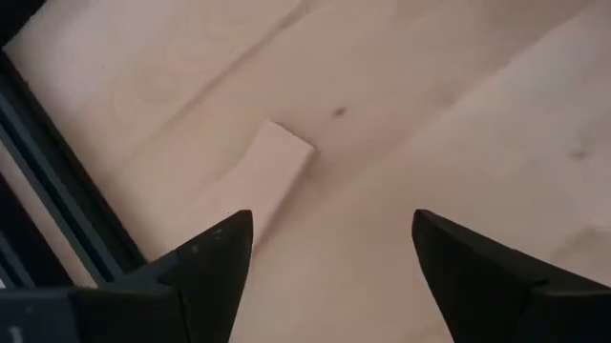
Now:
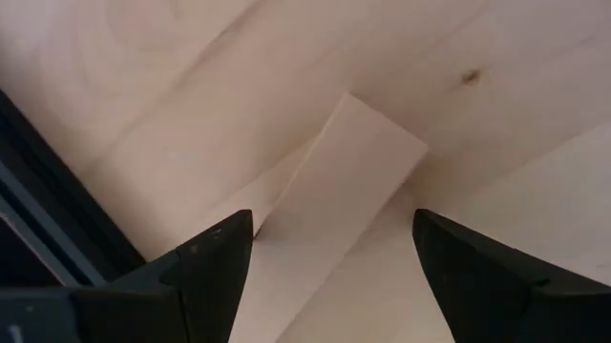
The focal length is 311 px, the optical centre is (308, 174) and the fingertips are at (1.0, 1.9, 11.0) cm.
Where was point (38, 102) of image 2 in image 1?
[79, 134]
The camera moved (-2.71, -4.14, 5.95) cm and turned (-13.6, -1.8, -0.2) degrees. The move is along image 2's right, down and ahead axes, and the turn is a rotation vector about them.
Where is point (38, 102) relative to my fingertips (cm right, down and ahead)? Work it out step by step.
In image 1: (79, 134)
Lens distortion: small
Without the rotation = (79, 134) rotated by (13.6, 1.8, 0.2) degrees = (81, 56)
Parallax in y = 56 - 102 = -46 px
Pixels from centre = 56 - 174 = -118 px
Depth = (focal length × move down - pixels from centre × move ahead) / parallax = (311 × (-4.14) - (-118) × 5.95) / (-46) = (-1287.54 - (-702.1)) / (-46) = -585.44 / (-46) = 12.7 cm
Right of the camera ≈ -11.2 cm
Down from the camera ≈ -3.0 cm
From the fingertips = (right, down, depth) - fingertips = (-11.2, -3.0, 12.7) - (1.0, 1.9, 11.0) = (-12.2, -4.9, 1.7) cm
Would closing now pinch that exact spot? no
